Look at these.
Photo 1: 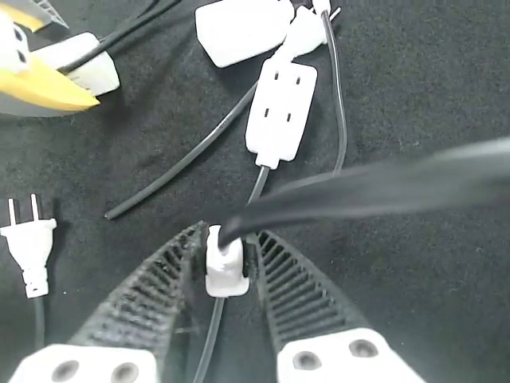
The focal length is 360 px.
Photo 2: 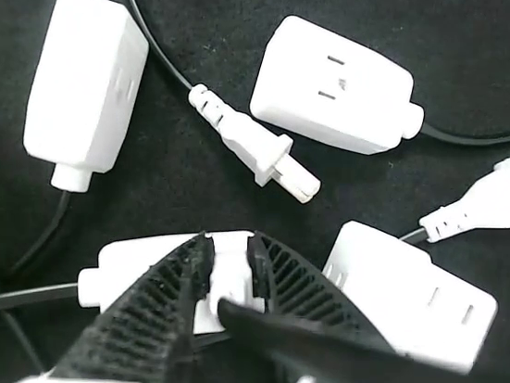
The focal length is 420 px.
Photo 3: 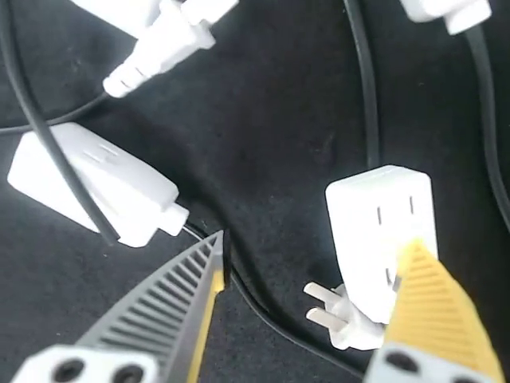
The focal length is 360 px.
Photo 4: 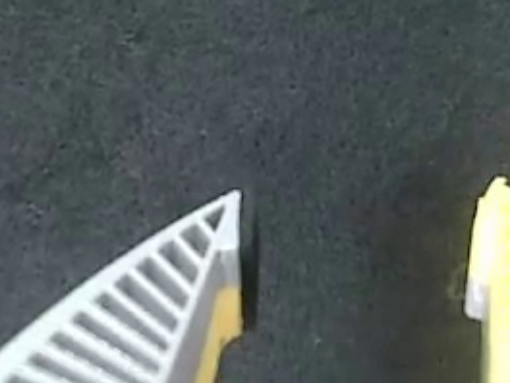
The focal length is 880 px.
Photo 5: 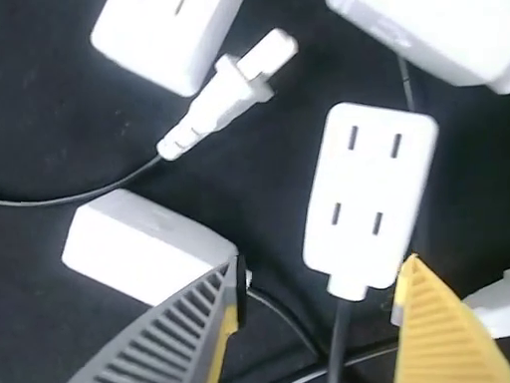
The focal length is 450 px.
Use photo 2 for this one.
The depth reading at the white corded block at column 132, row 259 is 12.4 centimetres.
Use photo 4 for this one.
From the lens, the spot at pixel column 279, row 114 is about 17.2 centimetres away.
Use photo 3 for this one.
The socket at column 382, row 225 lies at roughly 11.7 centimetres from the camera.
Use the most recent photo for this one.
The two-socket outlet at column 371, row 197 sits 12.6 centimetres from the camera.
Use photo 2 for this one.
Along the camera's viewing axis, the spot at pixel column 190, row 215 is 14.6 centimetres out.
